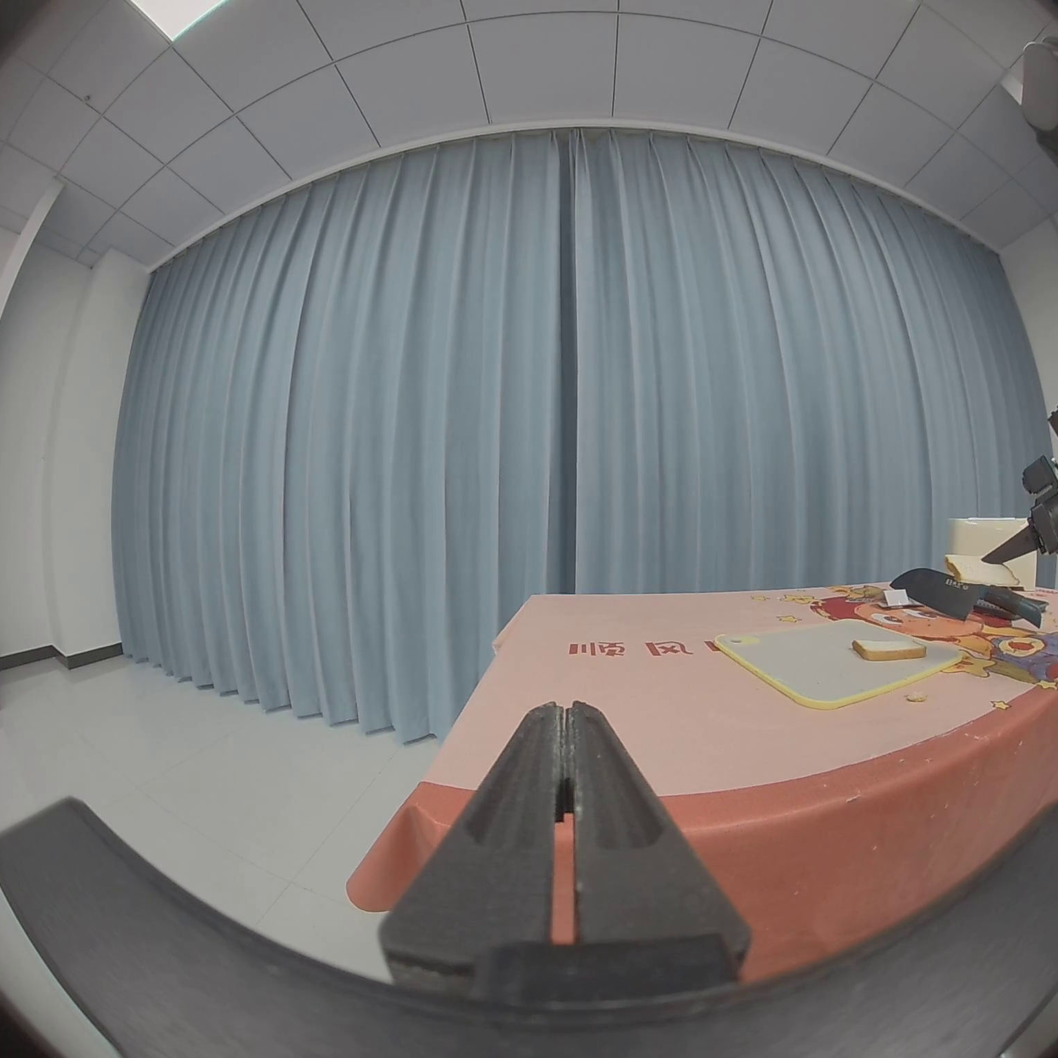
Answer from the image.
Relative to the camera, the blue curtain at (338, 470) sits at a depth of 1.302 m.
